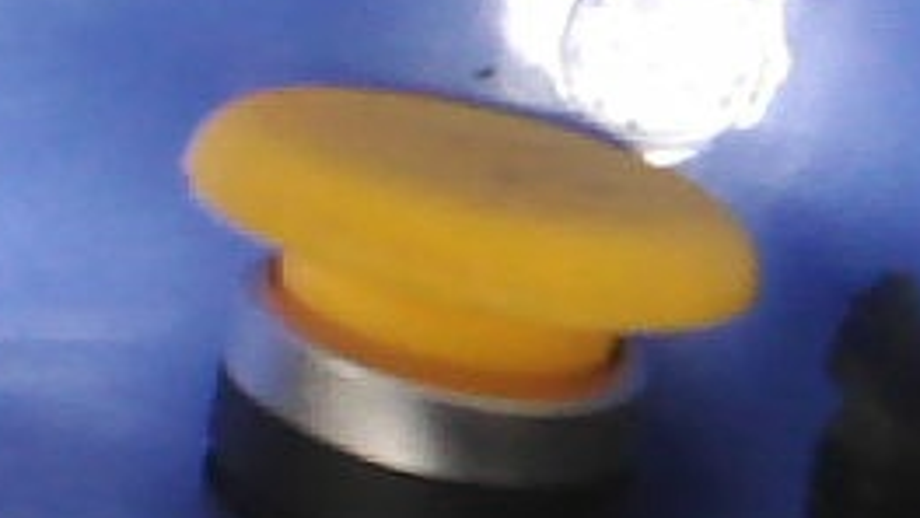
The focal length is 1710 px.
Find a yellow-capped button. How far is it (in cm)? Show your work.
Position in the image: (473, 246)
Edges: (195, 183), (743, 310)
Apparent span = sqrt((743 - 195)^2 + (310 - 183)^2) = 563 px
Actual span ≈ 3.7 cm
Depth = focal length * actual span / apparent span = 1710 * 3.7 / 563 = 11.2 cm
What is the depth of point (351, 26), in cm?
14.1
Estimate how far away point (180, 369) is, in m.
0.145
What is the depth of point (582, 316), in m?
0.107
